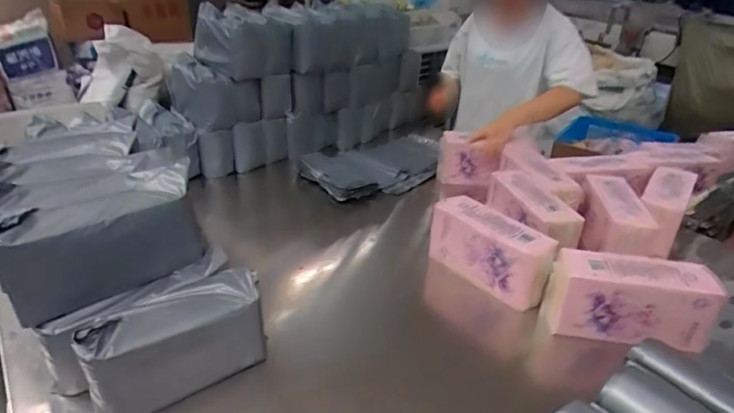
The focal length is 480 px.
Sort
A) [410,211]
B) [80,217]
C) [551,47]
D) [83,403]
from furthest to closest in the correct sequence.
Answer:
1. [551,47]
2. [410,211]
3. [83,403]
4. [80,217]

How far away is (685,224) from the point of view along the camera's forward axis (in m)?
1.289

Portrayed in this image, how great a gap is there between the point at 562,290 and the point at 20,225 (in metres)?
0.818

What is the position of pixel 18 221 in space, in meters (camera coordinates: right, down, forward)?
(-0.432, 0.019, 0.596)

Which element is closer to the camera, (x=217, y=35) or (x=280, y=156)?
(x=217, y=35)

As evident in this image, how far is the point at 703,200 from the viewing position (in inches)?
52.25

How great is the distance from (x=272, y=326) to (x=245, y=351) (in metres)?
0.490

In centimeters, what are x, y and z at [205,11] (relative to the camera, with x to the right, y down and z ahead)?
(-38.5, -46.4, 114.8)

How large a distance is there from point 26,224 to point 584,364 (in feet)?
2.979

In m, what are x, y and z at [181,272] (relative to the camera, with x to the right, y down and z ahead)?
(-0.278, 0.100, 0.722)

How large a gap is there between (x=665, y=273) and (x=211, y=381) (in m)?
0.761

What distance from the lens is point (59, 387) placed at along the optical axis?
2.268ft

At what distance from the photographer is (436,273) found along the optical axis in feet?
3.323

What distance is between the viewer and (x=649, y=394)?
67.1cm

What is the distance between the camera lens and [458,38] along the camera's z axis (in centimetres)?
184.4

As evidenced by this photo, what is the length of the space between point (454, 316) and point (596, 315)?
28.0 cm

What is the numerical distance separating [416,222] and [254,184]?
441mm

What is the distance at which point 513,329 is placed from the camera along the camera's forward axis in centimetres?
95.6

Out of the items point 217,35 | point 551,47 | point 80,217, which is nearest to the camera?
point 80,217

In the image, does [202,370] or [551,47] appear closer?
[202,370]

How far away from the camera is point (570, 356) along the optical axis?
0.883 meters

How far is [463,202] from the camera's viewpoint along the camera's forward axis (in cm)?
102.7

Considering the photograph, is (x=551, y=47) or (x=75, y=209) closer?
(x=75, y=209)
